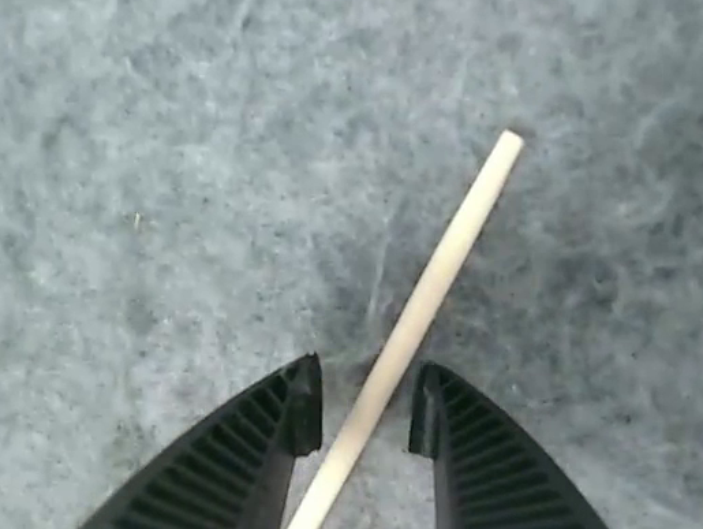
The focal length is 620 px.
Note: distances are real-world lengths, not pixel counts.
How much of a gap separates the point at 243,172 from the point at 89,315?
4.9cm

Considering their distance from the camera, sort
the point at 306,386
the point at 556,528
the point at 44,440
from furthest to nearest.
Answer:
the point at 44,440
the point at 306,386
the point at 556,528

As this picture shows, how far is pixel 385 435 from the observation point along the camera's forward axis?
5.06 inches

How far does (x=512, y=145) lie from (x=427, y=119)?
0.71 inches

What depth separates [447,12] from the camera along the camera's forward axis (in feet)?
0.413

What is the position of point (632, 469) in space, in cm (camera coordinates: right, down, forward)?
(5.4, 4.0, 12.0)

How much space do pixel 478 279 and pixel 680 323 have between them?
0.038m

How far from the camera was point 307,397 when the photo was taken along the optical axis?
114 millimetres

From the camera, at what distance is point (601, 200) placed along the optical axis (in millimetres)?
120

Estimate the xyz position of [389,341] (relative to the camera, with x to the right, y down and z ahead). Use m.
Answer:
(0.008, 0.016, 0.127)

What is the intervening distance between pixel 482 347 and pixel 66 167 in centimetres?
10.3

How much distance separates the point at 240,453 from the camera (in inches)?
3.92

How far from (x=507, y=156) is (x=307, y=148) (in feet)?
0.136

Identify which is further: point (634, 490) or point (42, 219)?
point (42, 219)

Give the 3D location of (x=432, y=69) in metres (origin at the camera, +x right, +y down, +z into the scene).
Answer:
(0.016, -0.040, 0.127)

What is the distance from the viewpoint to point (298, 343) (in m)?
0.131

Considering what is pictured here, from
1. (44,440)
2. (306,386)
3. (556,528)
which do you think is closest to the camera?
(556,528)

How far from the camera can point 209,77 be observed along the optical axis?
0.453 feet

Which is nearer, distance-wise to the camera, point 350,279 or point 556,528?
point 556,528

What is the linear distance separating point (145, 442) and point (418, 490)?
0.062m

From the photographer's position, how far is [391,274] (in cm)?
12.9

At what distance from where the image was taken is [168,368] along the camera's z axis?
0.139m

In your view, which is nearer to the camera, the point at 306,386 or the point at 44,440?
the point at 306,386
